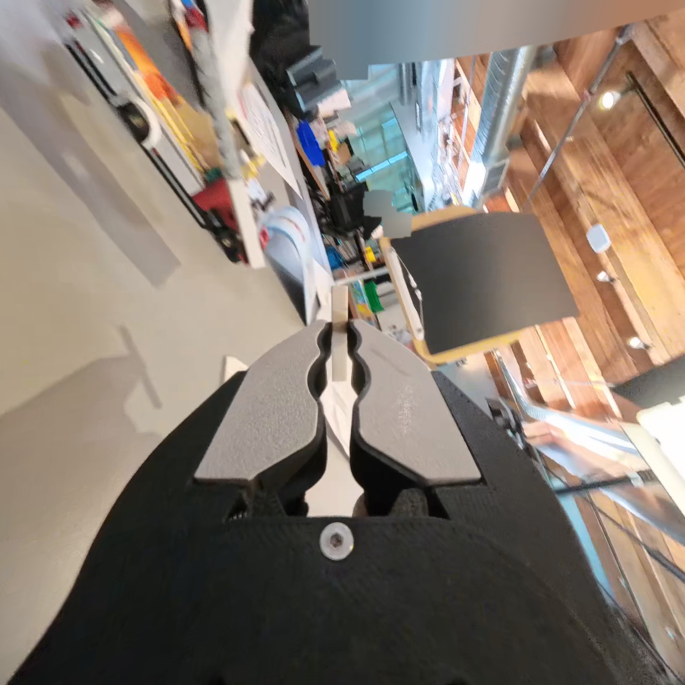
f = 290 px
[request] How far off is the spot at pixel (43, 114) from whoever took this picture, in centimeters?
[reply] Somewhere near 16.0 centimeters.
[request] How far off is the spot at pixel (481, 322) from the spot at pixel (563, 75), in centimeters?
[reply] ~445.0 centimeters
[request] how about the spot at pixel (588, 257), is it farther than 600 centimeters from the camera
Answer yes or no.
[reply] No.
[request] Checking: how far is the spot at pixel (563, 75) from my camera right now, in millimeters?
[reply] It's 3183 millimeters away.
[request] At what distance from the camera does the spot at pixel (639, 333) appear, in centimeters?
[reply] About 338.9 centimeters.
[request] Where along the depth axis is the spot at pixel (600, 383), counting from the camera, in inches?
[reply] The depth is 147.3 inches.
